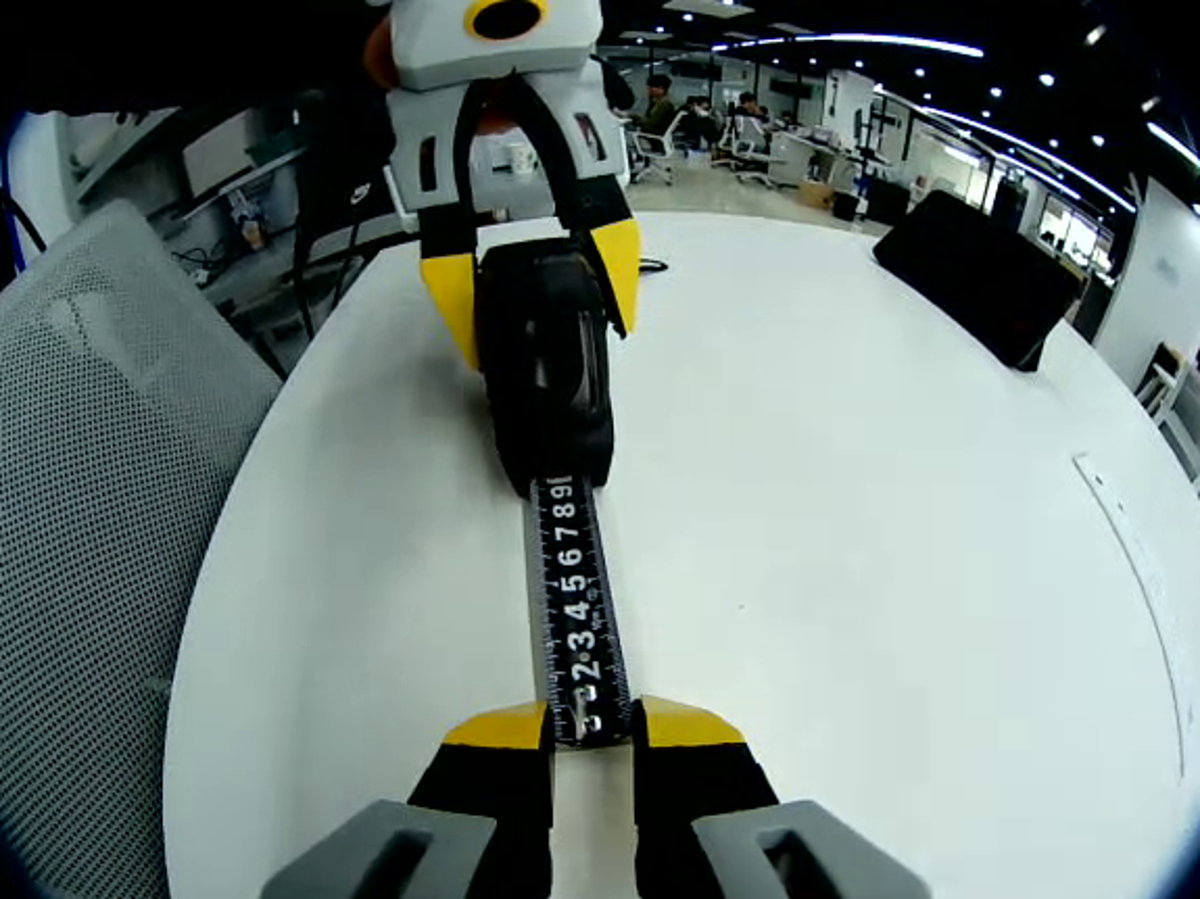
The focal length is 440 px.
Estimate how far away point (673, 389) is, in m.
0.219
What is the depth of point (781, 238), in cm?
39.7
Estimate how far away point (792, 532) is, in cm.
16.0
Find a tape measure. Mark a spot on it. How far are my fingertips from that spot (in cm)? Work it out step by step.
Where the fingertips would meet: pixel (592, 696), depth ≈ 12.5 cm
Tape measure: pixel (579, 628), depth ≈ 13.3 cm
Forward = object depth - fingertip depth = 13.3 - 12.5 = 0.8 cm
Right of the fingertips ≈ -0.4 cm
Down from the fingertips ≈ -2.0 cm
Distance = √(forward² + right² + down²) = √(0.8² + (-0.4)² + (-2.0)²) = 2.2 cm
